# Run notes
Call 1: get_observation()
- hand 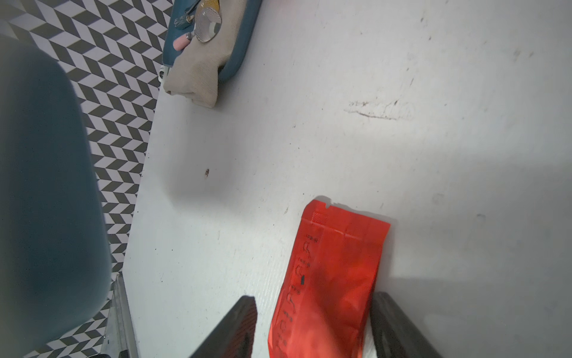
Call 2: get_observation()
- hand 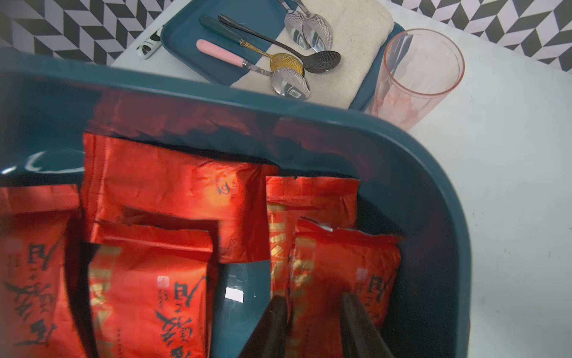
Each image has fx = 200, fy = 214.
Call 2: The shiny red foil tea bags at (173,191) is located 8.1 cm from the end effector's fingertips.
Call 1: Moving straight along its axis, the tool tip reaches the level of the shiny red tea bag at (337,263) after 1.2 cm.
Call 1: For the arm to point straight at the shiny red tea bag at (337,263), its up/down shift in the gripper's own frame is 1.0 cm up.
